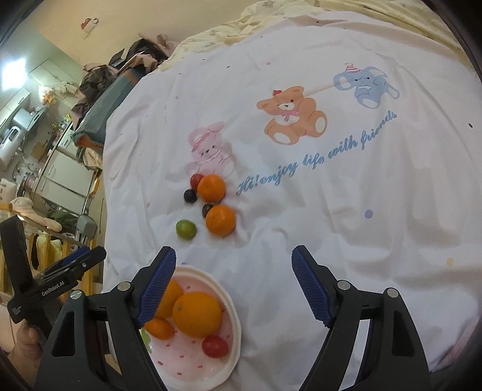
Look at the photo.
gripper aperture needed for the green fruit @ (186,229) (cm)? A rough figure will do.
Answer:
3 cm
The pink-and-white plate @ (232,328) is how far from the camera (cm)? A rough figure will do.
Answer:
19 cm
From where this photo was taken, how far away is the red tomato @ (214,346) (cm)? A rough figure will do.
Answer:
17 cm
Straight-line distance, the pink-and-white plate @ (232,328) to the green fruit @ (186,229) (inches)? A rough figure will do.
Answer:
6 in
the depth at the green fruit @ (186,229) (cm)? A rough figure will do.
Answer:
28 cm
